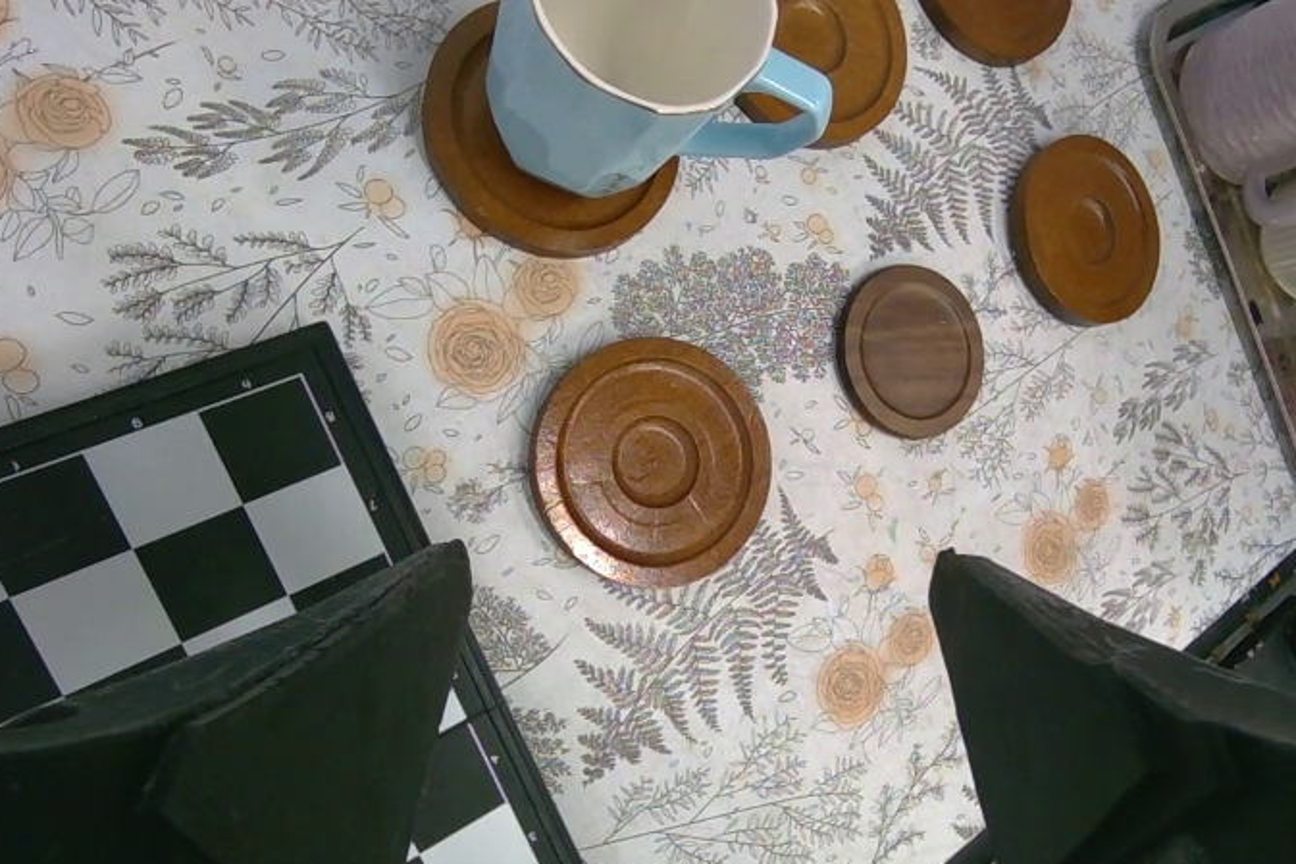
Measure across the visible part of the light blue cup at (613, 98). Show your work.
Physical size ~ 12.0 cm
Opposite edges: (488, 98), (830, 98)
Apparent size = 830 - 488 = 342 px
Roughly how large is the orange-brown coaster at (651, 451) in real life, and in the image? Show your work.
Physical size ~ 10.7 cm
Opposite edges: (650, 339), (650, 585)
Apparent size = 585 - 339 = 246 px
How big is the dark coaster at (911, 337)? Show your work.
Physical size ~ 8.8 cm
Opposite edges: (911, 266), (911, 437)
Apparent size = 437 - 266 = 171 px
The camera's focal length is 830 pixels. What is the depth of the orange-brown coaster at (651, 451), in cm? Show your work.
Depth = focal length * physical size / apparent size = 830 * 10.7 / 246 = 36.1 cm
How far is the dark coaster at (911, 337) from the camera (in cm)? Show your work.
Depth = focal length * physical size / apparent size = 830 * 8.8 / 171 = 42.7 cm
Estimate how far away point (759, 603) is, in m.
0.391
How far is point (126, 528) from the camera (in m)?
0.274
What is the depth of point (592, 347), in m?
0.362
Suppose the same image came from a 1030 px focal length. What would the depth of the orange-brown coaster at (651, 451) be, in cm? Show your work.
Depth = focal length * physical size / apparent size = 1030 * 10.7 / 246 = 44.8 cm
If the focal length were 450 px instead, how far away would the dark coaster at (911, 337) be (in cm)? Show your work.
Depth = focal length * physical size / apparent size = 450 * 8.8 / 171 = 23.2 cm
